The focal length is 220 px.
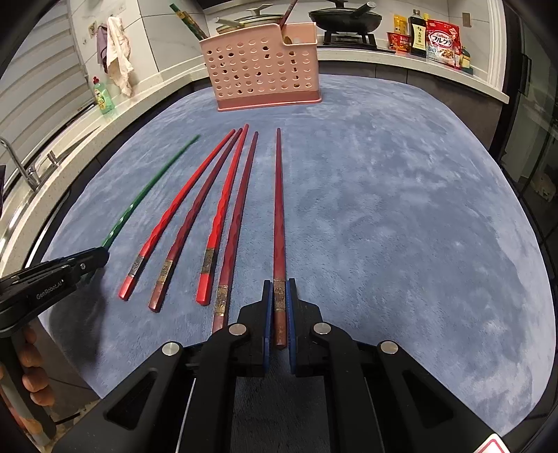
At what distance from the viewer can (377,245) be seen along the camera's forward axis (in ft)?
0.443

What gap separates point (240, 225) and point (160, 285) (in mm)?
74

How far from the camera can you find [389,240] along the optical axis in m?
0.136

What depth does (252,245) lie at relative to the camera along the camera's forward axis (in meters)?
0.149

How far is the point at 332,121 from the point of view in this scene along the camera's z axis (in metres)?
0.249

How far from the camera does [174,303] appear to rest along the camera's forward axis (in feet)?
0.421

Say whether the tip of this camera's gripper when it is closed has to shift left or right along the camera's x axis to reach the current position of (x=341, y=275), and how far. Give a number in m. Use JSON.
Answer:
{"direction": "right", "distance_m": 0.036}

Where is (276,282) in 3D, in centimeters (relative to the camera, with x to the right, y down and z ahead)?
(-0.2, 2.9, 12.7)

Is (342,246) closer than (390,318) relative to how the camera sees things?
No

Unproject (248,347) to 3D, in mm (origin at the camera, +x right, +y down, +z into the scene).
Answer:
(-11, 39, 66)

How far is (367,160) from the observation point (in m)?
0.190

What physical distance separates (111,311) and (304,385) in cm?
15.5

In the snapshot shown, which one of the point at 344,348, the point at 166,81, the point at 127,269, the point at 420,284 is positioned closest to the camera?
the point at 344,348

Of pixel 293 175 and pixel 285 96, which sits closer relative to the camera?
pixel 293 175

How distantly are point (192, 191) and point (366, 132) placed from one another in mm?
206

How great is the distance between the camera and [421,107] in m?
0.277

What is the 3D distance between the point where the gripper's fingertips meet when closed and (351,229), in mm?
65

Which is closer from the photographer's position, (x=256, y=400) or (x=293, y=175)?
(x=256, y=400)

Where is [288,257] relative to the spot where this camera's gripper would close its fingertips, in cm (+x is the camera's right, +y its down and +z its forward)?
(0.4, -2.2, 1.1)

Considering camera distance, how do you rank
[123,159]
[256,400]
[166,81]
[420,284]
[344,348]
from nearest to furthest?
[344,348]
[256,400]
[420,284]
[123,159]
[166,81]

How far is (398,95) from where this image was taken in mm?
317

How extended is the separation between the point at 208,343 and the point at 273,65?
348 millimetres

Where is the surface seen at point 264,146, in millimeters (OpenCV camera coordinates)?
(-18, -97, 226)

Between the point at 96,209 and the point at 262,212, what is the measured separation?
9.58 inches

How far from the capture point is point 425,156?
189mm

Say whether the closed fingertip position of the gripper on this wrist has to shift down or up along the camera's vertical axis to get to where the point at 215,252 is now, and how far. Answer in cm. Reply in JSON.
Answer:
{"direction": "up", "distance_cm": 2.4}

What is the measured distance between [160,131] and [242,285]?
36.1cm
